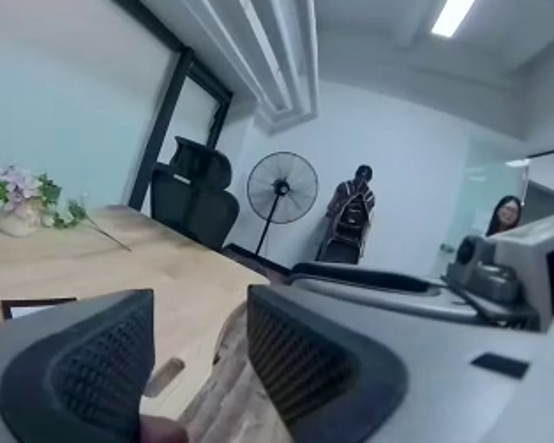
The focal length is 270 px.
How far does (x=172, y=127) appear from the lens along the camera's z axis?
173.5cm

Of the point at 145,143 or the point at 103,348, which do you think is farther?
the point at 145,143

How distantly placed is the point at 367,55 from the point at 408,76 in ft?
1.909

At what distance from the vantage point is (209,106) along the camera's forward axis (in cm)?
213.8

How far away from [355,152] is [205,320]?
2964mm

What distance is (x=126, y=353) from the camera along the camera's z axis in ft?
0.294

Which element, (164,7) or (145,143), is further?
(145,143)

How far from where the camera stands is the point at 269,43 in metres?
1.575

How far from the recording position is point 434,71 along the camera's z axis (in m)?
2.936

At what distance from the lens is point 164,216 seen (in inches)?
47.23

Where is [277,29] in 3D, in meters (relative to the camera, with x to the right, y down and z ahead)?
(0.067, -1.154, 1.362)

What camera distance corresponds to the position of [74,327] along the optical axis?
2.78 inches

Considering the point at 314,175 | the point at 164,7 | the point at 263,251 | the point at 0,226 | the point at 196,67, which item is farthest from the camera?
the point at 263,251

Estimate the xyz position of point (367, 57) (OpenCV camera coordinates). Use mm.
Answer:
(1294, -2029, 3061)

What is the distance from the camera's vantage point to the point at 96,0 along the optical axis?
73.4 cm

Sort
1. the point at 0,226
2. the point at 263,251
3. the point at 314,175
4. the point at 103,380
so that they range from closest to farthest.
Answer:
the point at 103,380 → the point at 0,226 → the point at 314,175 → the point at 263,251

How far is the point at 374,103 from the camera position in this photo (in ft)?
10.160

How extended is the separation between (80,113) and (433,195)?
3.509 metres

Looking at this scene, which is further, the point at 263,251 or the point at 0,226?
the point at 263,251

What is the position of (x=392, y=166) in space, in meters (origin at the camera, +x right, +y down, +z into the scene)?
(1.383, -0.594, 3.126)

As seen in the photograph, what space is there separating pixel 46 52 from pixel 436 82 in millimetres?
3900

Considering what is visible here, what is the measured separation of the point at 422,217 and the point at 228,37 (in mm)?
2851

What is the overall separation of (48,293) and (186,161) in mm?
760
